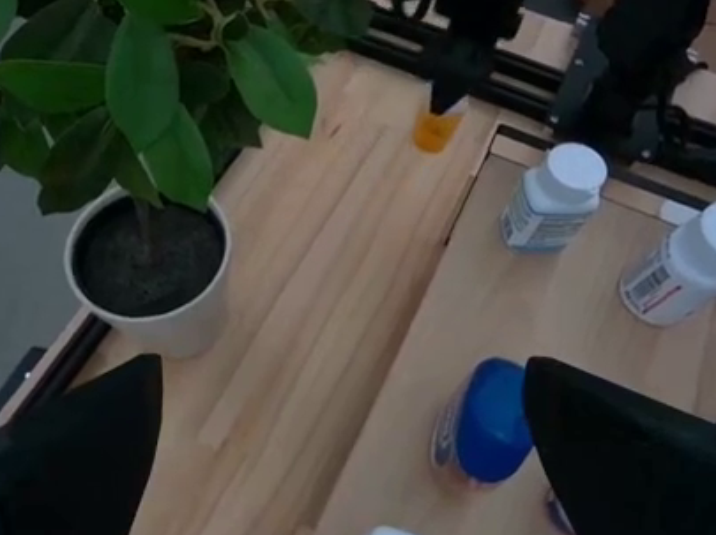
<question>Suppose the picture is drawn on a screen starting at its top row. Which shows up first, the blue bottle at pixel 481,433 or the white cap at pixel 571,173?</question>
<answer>The white cap</answer>
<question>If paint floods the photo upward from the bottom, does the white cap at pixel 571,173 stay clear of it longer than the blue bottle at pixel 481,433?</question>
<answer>Yes</answer>
